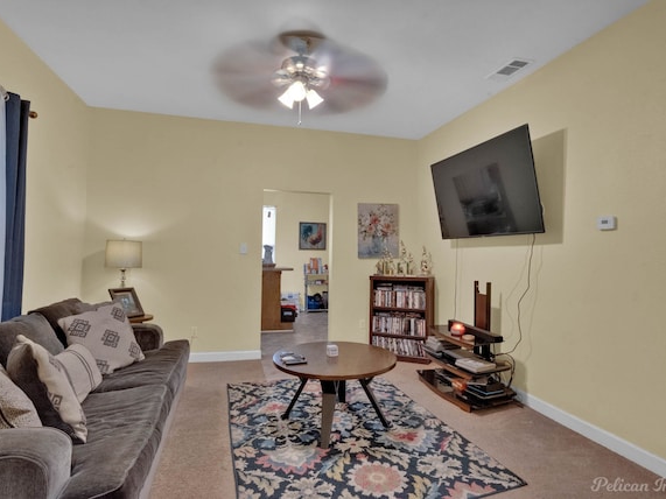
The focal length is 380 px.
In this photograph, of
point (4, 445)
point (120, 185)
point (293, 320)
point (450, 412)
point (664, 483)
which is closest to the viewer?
point (4, 445)

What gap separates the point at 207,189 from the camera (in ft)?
14.4

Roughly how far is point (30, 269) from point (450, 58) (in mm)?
3667

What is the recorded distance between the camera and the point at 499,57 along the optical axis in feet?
9.28

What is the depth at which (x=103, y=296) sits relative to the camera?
162 inches

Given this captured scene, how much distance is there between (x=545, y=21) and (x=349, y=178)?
2.72 m

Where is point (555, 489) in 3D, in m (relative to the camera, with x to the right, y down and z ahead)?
(1.16, 1.24, 1.93)

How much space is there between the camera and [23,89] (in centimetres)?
291

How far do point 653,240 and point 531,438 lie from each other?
146 centimetres

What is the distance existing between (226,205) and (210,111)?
40.3 inches

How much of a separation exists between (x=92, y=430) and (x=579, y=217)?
3.11m

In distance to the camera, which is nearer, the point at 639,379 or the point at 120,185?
the point at 639,379

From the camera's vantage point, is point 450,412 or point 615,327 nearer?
point 615,327

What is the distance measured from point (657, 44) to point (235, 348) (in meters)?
4.42

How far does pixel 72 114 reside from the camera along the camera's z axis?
148 inches

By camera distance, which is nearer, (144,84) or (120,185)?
(144,84)

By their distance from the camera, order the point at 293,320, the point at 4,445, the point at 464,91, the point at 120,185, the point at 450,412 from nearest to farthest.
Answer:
the point at 4,445 < the point at 450,412 < the point at 464,91 < the point at 120,185 < the point at 293,320

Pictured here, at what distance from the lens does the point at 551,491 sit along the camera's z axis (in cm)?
191

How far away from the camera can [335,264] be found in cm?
472

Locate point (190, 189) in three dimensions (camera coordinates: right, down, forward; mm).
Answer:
(-1589, -674, 4336)

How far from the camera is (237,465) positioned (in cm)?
217

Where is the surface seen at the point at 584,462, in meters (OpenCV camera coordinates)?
(1.49, 1.26, 2.20)

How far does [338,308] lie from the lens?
4.73 metres
